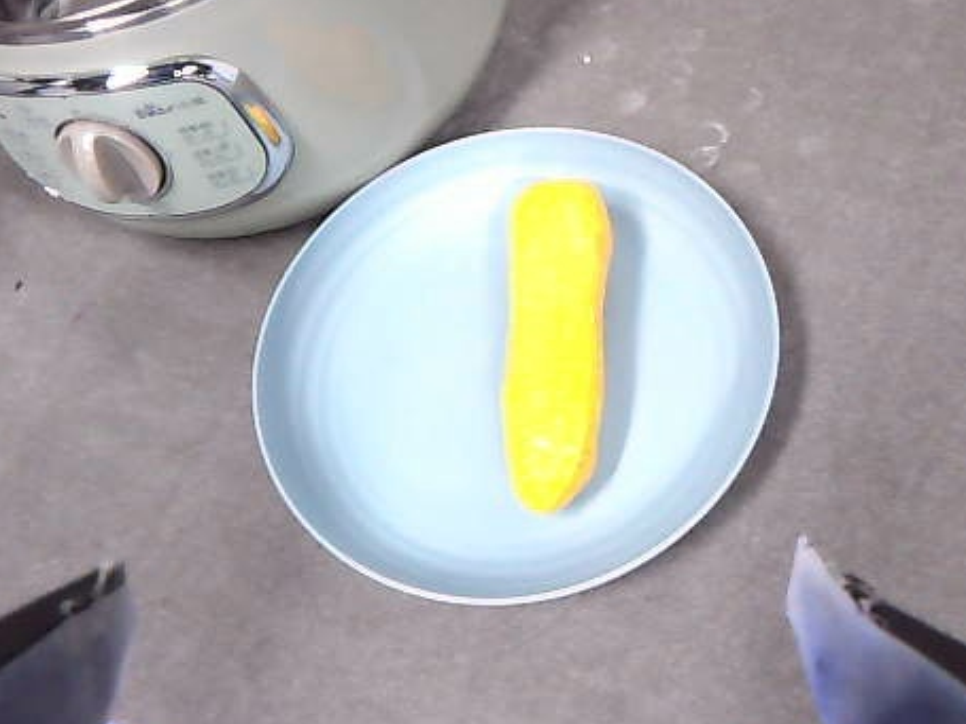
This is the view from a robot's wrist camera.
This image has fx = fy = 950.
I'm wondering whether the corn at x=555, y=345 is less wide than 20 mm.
No
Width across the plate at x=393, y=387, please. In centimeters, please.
20.0 cm
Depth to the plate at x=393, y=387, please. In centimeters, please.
38.5 cm
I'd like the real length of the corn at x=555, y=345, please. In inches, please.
5.0 in
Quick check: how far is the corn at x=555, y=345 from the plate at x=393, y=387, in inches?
3.0 in
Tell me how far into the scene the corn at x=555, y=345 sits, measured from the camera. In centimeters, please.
34.1 cm
